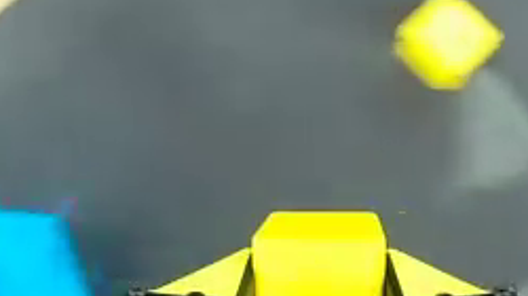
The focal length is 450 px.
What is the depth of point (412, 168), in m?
0.222
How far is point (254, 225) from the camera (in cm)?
22.1
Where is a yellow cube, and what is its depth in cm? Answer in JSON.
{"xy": [446, 37], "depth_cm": 20.8}
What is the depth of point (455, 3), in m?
0.212
